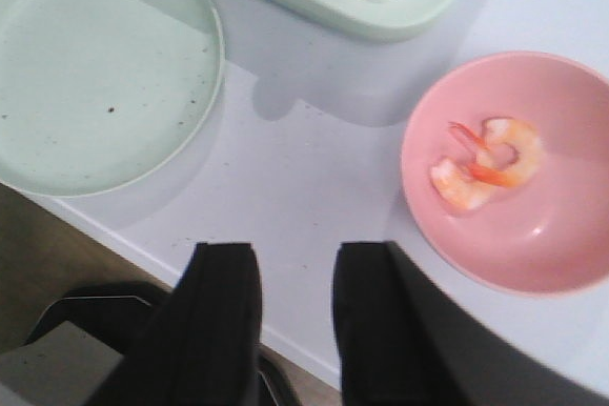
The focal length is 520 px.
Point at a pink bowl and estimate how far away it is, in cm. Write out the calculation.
Location: (548, 237)
Edge pixels: (512, 53), (512, 290)
Span in pixels = 290 − 53 = 237 px
Real span ≈ 12.8 cm
Distance from the camera = focal length × real span / span in pixels = 520 × 12.8 / 237 = 28.1 cm
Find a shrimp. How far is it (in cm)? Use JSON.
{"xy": [513, 133], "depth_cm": 31.9}
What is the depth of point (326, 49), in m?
0.363
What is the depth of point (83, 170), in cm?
34.1
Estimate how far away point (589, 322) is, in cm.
30.5
